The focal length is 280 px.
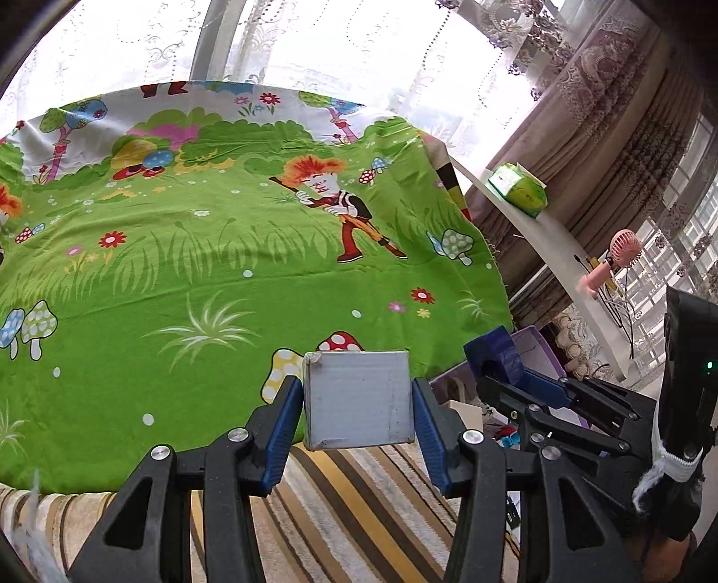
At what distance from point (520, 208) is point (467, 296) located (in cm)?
38.5

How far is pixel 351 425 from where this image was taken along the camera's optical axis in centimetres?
9.7

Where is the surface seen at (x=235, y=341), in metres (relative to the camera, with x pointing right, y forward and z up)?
(-0.105, 0.228, -0.028)

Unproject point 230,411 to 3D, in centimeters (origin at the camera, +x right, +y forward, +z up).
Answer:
(-9.7, 19.1, -7.9)

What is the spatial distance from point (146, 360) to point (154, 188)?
0.286m

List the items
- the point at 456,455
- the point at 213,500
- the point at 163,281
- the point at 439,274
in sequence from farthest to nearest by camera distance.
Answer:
the point at 439,274 → the point at 163,281 → the point at 456,455 → the point at 213,500

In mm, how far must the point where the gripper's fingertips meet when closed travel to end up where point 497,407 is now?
91

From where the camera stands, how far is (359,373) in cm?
10.5

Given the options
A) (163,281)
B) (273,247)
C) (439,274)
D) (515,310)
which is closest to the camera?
(163,281)

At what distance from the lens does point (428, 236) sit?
40.1 cm

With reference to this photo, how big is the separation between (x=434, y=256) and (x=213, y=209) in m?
0.318

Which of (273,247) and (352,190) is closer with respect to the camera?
(273,247)

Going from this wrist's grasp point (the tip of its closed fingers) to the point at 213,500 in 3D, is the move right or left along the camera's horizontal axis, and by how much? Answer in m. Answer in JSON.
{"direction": "left", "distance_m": 0.034}

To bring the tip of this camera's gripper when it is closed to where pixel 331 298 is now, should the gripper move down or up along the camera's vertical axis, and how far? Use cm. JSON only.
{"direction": "up", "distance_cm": 4.7}

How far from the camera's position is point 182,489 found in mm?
61

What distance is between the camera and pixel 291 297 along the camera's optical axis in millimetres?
279

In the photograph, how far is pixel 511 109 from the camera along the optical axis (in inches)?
24.68

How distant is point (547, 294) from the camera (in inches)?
49.24

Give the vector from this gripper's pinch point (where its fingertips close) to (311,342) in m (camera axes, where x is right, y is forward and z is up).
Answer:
(-0.040, 0.126, 0.005)

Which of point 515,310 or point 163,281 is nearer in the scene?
point 163,281

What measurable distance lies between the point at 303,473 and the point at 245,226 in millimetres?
286

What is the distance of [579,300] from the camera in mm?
398

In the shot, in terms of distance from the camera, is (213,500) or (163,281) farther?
(163,281)

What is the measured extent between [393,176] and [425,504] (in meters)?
0.469

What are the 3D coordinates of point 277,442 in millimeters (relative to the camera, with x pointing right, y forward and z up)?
(-25, 81, -43)

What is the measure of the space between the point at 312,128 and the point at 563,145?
88.6 cm

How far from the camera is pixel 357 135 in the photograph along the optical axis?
1.612 feet
